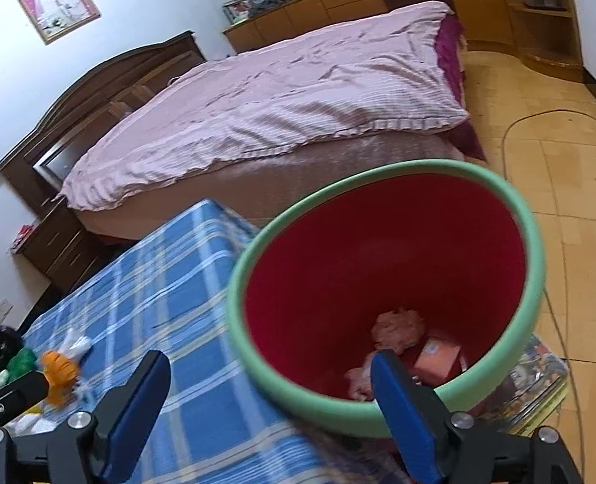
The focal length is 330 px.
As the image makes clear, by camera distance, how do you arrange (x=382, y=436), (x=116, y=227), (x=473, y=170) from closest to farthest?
1. (x=382, y=436)
2. (x=473, y=170)
3. (x=116, y=227)

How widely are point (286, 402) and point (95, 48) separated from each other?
2.830 meters

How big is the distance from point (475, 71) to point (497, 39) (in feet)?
1.801

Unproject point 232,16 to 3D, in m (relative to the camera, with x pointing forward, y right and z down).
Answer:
(2.960, -0.648, -2.509)

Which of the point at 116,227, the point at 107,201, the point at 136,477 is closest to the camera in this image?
the point at 136,477

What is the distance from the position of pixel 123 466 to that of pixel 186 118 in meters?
1.571

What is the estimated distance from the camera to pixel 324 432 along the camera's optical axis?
0.672ft

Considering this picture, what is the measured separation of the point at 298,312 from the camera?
1.121 feet

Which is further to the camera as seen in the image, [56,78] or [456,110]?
[56,78]

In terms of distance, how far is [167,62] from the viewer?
93.81 inches

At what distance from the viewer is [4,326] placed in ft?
1.269

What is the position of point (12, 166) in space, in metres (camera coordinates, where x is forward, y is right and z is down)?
(1.480, -1.804, -0.542)

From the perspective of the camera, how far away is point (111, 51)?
2011mm

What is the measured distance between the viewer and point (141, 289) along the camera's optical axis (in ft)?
1.247

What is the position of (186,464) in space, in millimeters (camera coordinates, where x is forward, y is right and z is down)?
(187, -77, 159)

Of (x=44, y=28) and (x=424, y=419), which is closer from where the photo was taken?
(x=424, y=419)

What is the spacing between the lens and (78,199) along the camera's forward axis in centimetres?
149.6

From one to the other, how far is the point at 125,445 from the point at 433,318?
40.8 cm

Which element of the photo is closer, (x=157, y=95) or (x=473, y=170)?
(x=473, y=170)

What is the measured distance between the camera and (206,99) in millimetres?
1522

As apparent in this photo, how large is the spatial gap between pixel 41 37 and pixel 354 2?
98.28 inches

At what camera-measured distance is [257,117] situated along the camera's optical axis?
0.843 m

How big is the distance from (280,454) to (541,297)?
0.187 m
